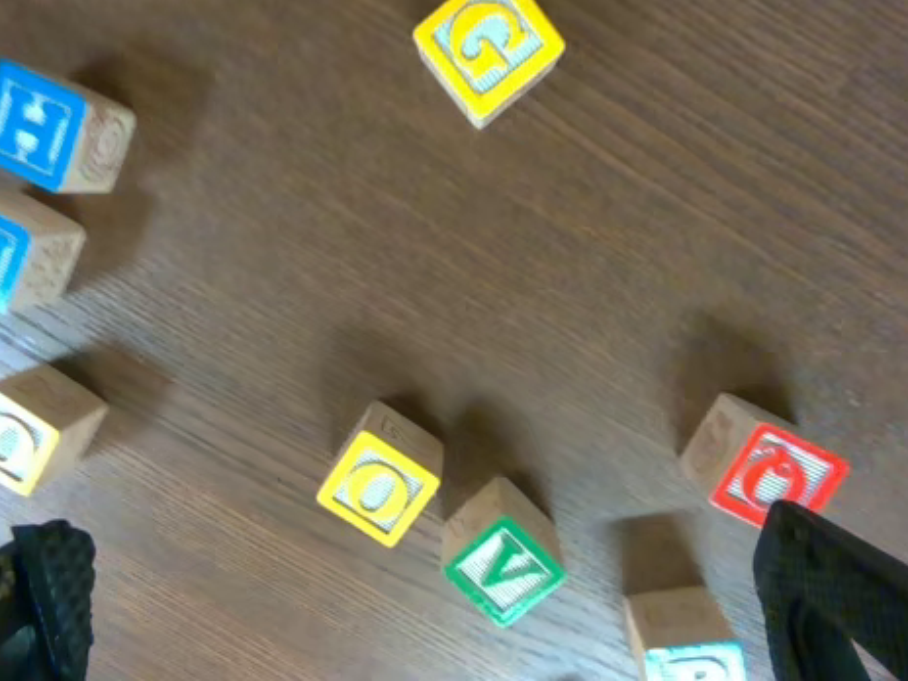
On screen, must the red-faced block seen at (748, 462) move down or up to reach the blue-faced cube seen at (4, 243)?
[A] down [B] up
B
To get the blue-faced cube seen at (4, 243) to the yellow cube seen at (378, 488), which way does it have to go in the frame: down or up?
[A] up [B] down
B
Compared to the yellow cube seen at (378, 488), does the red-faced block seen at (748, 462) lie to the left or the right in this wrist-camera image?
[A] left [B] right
B
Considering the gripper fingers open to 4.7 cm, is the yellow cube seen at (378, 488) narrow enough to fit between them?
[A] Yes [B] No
A
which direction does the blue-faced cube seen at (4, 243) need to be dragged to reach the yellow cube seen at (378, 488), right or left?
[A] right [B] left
A
